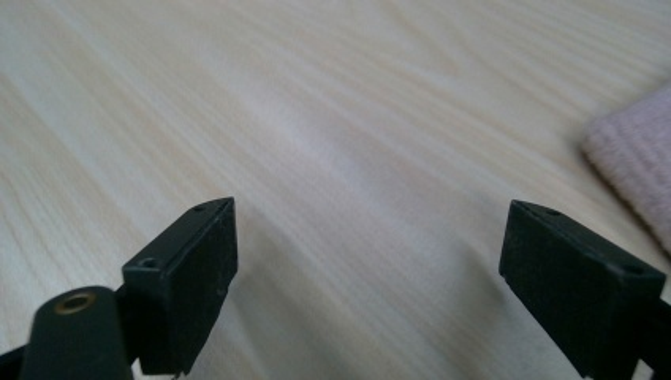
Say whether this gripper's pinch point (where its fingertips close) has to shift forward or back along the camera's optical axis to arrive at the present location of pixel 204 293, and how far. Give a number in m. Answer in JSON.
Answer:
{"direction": "back", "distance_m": 0.041}

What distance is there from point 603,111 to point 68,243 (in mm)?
203

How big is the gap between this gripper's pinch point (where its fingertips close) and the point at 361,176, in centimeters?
1.5

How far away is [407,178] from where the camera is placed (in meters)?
0.123

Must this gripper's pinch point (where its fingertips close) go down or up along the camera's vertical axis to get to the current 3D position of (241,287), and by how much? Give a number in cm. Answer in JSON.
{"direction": "down", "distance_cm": 2.3}

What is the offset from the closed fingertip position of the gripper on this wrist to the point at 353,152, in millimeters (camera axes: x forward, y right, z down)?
(15, -2, -20)

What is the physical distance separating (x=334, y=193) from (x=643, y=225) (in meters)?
0.106

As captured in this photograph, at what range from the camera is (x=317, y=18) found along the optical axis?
0.160 metres

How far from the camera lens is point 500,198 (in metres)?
0.120

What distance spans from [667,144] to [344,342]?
12.0cm

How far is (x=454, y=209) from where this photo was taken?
0.387 ft

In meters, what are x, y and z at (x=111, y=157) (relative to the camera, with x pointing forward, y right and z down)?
(0.124, -0.081, -0.012)

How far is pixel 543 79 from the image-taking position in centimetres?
14.6

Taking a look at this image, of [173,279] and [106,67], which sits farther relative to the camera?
[106,67]

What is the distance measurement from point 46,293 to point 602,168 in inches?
7.31

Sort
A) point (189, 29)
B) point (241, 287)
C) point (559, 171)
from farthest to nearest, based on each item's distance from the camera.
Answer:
point (189, 29) → point (559, 171) → point (241, 287)

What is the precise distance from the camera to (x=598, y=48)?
156mm

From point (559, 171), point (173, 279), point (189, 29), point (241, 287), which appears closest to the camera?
point (173, 279)

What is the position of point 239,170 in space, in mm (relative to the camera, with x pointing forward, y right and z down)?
(123, -34, -7)

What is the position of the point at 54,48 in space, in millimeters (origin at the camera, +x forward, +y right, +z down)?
(148, -122, -61)

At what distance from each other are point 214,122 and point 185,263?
8.2 cm

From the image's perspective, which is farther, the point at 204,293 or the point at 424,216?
the point at 424,216

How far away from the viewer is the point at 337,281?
0.349 feet

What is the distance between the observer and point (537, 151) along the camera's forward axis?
0.130 meters

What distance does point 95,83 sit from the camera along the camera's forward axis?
14.0 centimetres

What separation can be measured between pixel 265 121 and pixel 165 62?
0.055m

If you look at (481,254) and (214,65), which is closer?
(481,254)
